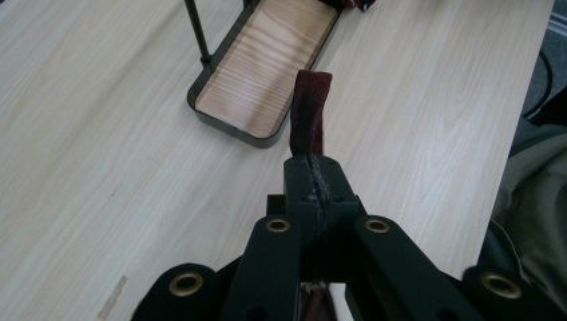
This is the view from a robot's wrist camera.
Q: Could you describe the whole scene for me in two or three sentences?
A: A black gripper with brass-coloured rings at its joints is holding a strip of dark red fabric above a pale wood-grain table. Beyond it is a dark-rimmed tray with a wooden base and a thin upright post, and a bit more dark reddish material shows at the top edge. At the right, past the table's edge, part of what looks like someone's clothing is visible.
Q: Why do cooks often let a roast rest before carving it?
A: Resting helps the meat hold on to more of its juices when it is cut.
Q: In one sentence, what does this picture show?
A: It shows a black gripper pinching a strip of dark red cloth over a light wood-grain table, near a tray with a dark rim.
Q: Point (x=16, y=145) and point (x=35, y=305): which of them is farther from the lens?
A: It would be point (x=16, y=145).
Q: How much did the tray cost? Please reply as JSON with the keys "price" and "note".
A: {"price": null, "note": "I can't tell what the tray cost from the photo."}
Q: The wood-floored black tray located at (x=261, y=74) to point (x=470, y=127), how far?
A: About 23.6 cm apart.
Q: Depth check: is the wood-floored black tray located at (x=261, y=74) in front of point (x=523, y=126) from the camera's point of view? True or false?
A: true
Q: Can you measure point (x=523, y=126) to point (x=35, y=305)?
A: Looks like 61.7 cm.
